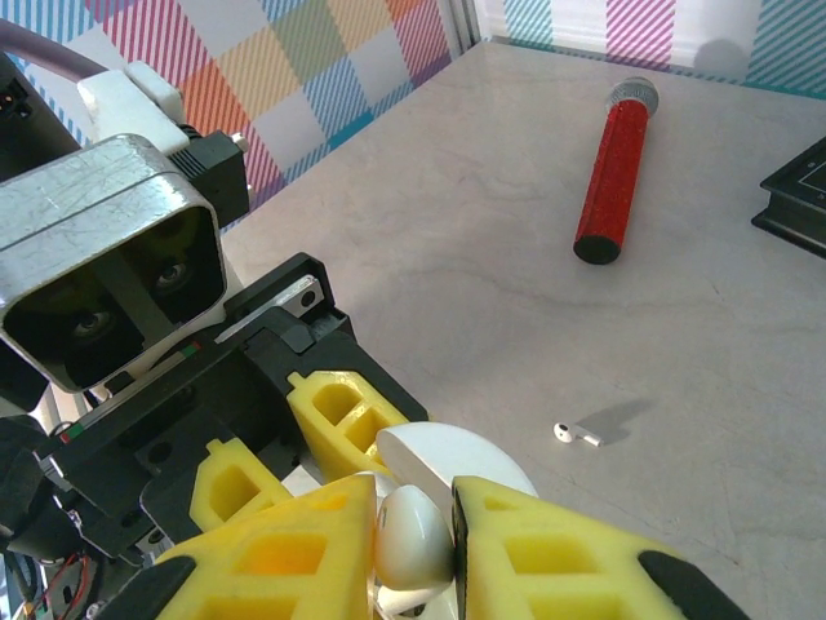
If the items were listed from top to bottom as they appear in the image, would the red cylinder at (600, 233) come after the white earbud at (565, 433)?
Answer:
No.
Is the white earbud at (565, 433) closer to the image's left edge than to its right edge?
Answer:
No.
To move the white earbud at (565, 433) off the picture by the shortest route, should it be slid right or left?
Answer:
Right.
Which direction, left or right, would you tug the red cylinder at (600, 233) to get it farther from the middle of the image?
Answer:
Right.
